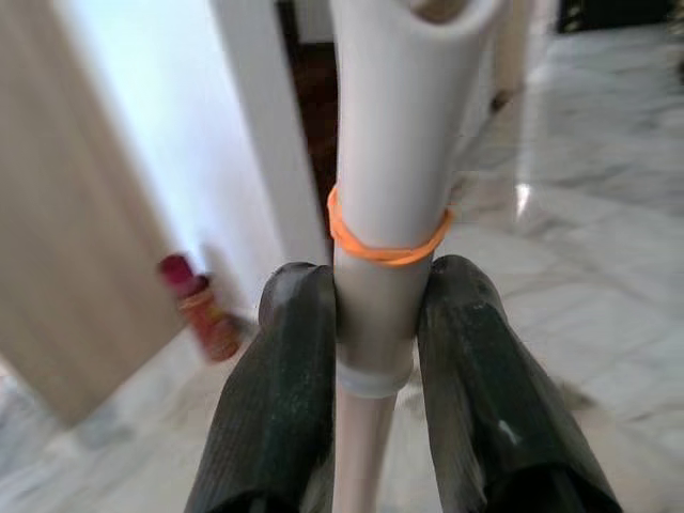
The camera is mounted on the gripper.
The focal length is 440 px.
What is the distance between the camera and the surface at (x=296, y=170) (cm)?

Approx. 93.3 cm

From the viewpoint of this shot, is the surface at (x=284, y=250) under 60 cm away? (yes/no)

No

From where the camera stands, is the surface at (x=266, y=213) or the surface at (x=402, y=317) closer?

The surface at (x=402, y=317)

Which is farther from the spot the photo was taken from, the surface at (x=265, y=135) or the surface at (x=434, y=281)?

The surface at (x=265, y=135)

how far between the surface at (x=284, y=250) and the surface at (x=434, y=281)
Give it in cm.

Approx. 87.6 cm

